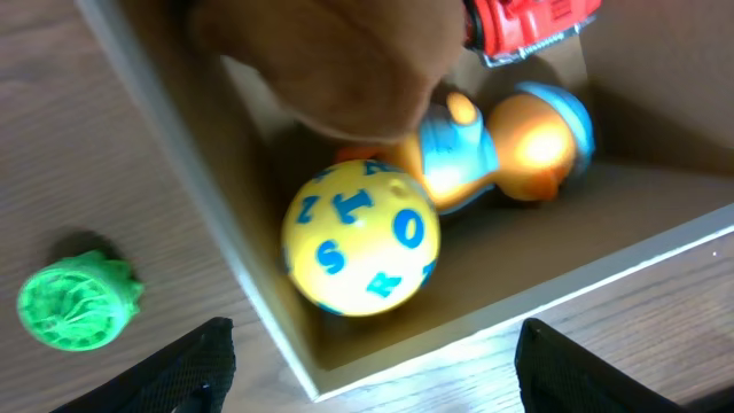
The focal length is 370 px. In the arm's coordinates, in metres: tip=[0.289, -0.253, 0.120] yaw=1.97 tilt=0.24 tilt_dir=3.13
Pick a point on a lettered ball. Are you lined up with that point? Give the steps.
Lettered ball: pixel (360, 225)
Going straight down, the gripper lands at: (356, 272)
Gap right in the image ≈ 0.002 m
Gap up in the image ≈ 0.017 m
Image right, in the arm's axes = (cos(yaw), sin(yaw)) = (cos(1.97), sin(1.97)) = (-0.389, 0.921)
Image up, in the arm's axes = (-sin(yaw), cos(yaw)) = (-0.921, -0.389)
Move = gap right * image right + gap up * image up = 0.002 * (-0.389, 0.921) + 0.017 * (-0.921, -0.389) = (-0.016, -0.005) m
Goal = tip + move = (0.289, -0.253) + (-0.016, -0.005) = (0.273, -0.258) m
Length of the move = sqrt((-0.016)^2 + (-0.005)^2) = 0.017 m
Lined up (within 0.02 m)? 0.017 < 0.02, so yes
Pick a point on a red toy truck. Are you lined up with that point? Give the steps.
Red toy truck: pixel (513, 26)
Going straight down, the gripper lands at: (356, 272)
Gap right in the image ≈ 0.066 m
Gap up in the image ≈ 0.093 m
Image right, in the arm's axes = (cos(yaw), sin(yaw)) = (cos(1.97), sin(1.97)) = (-0.389, 0.921)
Image up, in the arm's axes = (-sin(yaw), cos(yaw)) = (-0.921, -0.389)
Move = gap right * image right + gap up * image up = 0.066 * (-0.389, 0.921) + 0.093 * (-0.921, -0.389) = (-0.111, 0.025) m
Goal = tip + move = (0.289, -0.253) + (-0.111, 0.025) = (0.178, -0.228) m
Length of the move = sqrt((-0.111)^2 + 0.025^2) = 0.114 m
Lined up (within 0.02 m)? 0.114 >= 0.02, so no
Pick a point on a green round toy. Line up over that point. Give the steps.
Green round toy: pixel (77, 297)
Going straight down, the gripper lands at: (356, 272)
Gap right in the image ≈ -0.142 m
Gap up in the image ≈ -0.038 m
Image right, in the arm's axes = (cos(yaw), sin(yaw)) = (cos(1.97), sin(1.97)) = (-0.389, 0.921)
Image up, in the arm's axes = (-sin(yaw), cos(yaw)) = (-0.921, -0.389)
Move = gap right * image right + gap up * image up = -0.142 * (-0.389, 0.921) + (-0.038) * (-0.921, -0.389) = (0.090, -0.116) m
Goal = tip + move = (0.289, -0.253) + (0.090, -0.116) = (0.379, -0.369) m
Length of the move = sqrt(0.090^2 + (-0.116)^2) = 0.147 m
Lined up before moving (within 0.02 m)? 0.147 >= 0.02, so no
